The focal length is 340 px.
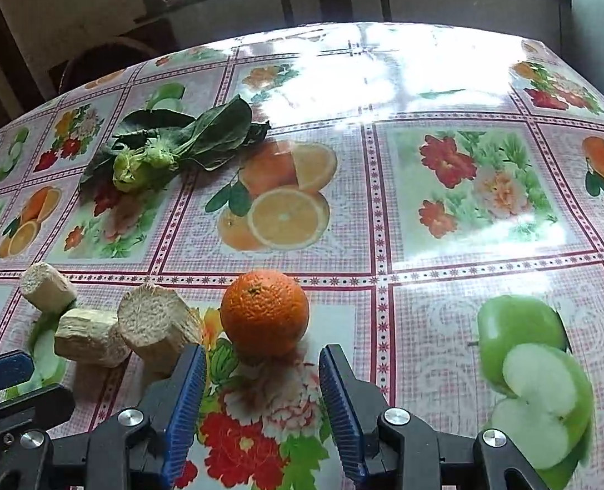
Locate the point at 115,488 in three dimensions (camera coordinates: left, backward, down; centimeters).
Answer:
(3.5, -4.6, 4.7)

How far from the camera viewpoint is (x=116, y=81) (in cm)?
33.4

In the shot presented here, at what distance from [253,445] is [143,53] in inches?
66.22

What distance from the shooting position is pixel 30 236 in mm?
235

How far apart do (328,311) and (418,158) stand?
0.11 meters

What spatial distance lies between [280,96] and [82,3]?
5.357 feet

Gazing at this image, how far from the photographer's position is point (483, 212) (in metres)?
0.17

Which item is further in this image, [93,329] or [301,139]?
[301,139]

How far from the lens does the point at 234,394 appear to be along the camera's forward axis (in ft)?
0.43

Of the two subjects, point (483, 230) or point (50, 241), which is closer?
point (483, 230)

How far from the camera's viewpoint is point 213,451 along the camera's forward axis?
11.3cm

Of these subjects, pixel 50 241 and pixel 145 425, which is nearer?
pixel 145 425

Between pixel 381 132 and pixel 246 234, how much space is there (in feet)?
0.37

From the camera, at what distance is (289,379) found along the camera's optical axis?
132 mm

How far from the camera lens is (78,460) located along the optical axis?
54 mm

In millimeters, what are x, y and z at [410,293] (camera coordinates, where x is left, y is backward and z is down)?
(-49, -147, 21)

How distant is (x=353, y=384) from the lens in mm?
93

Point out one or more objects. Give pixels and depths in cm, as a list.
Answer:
- orange [265, 314]: 12.4 cm
